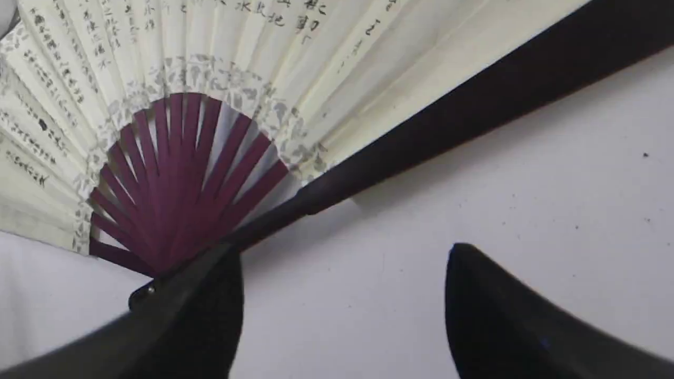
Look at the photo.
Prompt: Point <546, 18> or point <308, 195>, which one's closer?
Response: point <546, 18>

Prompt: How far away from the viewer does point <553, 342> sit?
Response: 7.1 centimeters

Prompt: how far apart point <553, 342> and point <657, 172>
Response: 11.2 centimeters

